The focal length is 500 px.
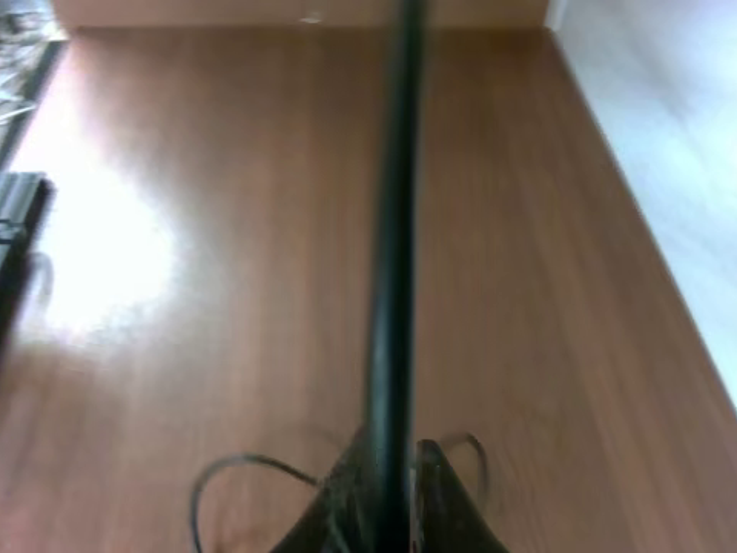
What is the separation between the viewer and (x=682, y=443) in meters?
0.46

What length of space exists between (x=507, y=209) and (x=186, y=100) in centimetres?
48.2

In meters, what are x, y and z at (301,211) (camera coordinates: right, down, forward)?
(-0.081, -0.080, 0.617)

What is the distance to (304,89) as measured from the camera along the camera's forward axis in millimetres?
754

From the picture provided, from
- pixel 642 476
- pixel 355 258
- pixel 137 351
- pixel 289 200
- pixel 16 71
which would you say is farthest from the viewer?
pixel 16 71

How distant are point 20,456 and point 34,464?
0.02 m

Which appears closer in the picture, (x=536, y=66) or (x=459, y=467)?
(x=459, y=467)

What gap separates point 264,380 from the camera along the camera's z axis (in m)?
0.49

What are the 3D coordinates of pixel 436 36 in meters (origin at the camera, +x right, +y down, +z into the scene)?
(0.118, -0.414, 0.849)

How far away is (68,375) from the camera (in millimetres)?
495

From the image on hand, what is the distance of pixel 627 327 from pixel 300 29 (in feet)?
2.28

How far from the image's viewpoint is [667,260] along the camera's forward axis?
0.58m

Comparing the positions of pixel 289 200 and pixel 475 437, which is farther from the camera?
pixel 289 200

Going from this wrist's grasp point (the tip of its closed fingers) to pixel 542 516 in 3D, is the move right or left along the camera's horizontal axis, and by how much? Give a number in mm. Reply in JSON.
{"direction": "right", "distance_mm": 147}

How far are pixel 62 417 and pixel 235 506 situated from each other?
0.608 feet

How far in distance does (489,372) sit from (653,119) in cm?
38.6

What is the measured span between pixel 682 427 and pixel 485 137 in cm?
44.3

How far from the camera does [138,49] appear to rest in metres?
0.80

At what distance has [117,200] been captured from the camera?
62.3 centimetres

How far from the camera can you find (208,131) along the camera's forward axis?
27.45 inches

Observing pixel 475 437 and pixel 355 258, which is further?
pixel 355 258

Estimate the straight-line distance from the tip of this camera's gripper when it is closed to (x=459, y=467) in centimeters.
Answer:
38.8

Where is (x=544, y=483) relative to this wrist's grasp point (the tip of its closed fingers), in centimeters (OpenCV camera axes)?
(15.4, 15.2, 34.7)

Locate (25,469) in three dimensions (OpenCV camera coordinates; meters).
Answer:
(-0.296, 0.167, 0.447)

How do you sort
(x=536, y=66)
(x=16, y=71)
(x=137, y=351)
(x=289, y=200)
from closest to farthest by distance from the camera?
(x=137, y=351)
(x=289, y=200)
(x=536, y=66)
(x=16, y=71)

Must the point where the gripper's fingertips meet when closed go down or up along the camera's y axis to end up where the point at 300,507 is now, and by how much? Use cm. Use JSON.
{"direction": "down", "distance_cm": 16.3}

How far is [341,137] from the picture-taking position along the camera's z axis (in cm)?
69.6
